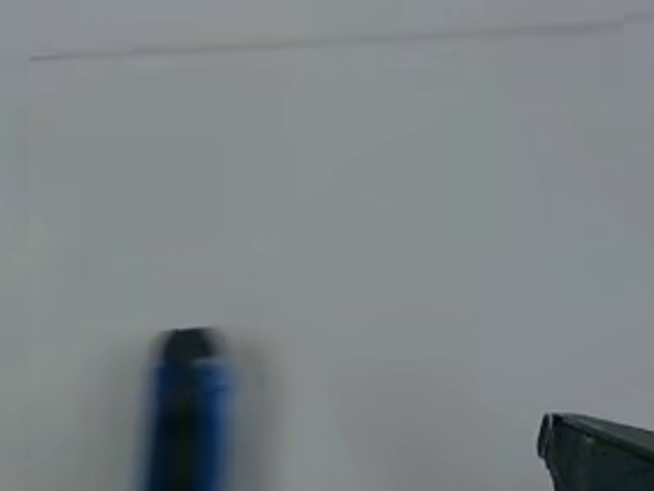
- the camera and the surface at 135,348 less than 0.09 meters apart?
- no
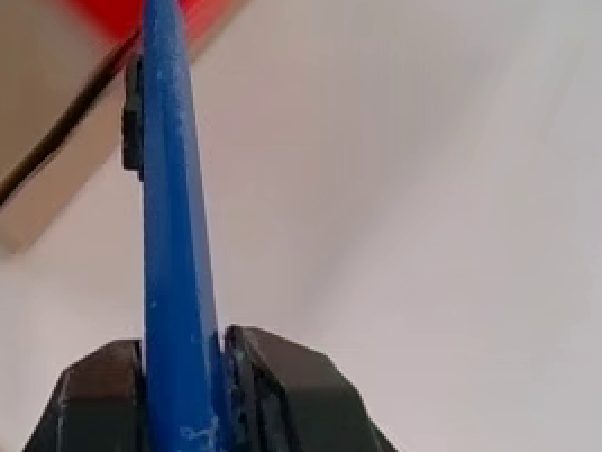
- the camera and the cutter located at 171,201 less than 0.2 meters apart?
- yes
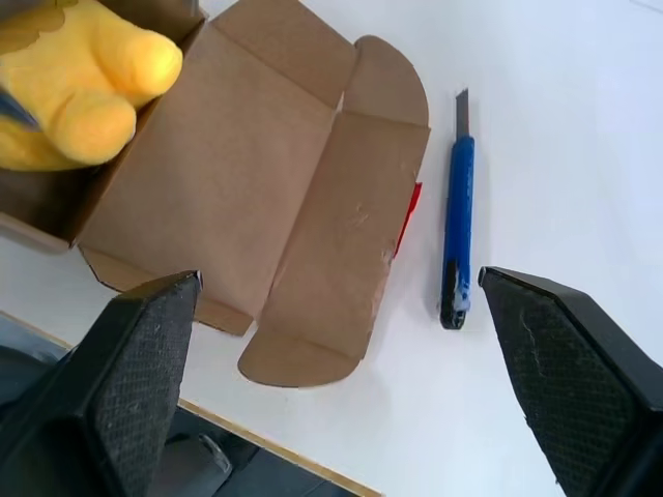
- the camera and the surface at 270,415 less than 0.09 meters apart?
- no
